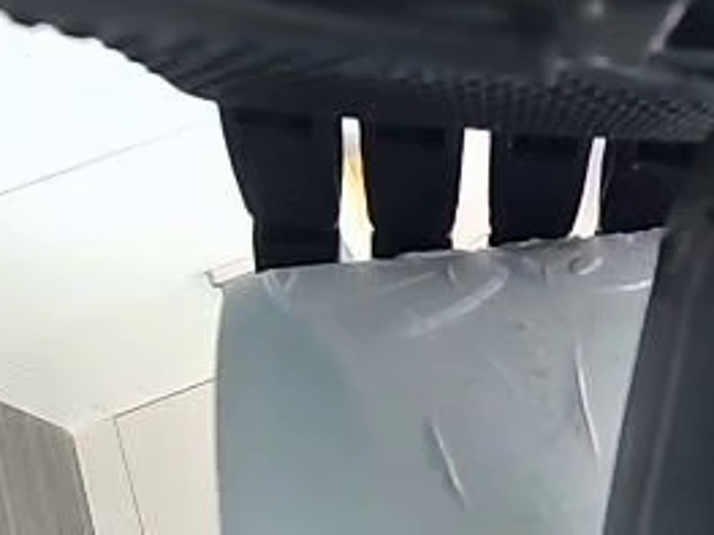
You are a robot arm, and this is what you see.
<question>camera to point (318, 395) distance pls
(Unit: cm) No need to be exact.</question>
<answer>11 cm</answer>
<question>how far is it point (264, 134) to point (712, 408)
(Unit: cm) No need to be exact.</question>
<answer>9 cm</answer>
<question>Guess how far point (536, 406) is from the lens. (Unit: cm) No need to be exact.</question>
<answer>11 cm</answer>
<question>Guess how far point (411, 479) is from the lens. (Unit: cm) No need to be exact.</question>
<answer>11 cm</answer>
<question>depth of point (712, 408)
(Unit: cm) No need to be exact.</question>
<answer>6 cm</answer>
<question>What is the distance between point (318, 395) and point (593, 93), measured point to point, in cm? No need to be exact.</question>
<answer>5 cm</answer>
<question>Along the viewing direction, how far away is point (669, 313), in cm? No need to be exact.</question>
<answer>7 cm</answer>
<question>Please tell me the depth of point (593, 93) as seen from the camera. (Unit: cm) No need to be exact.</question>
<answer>9 cm</answer>
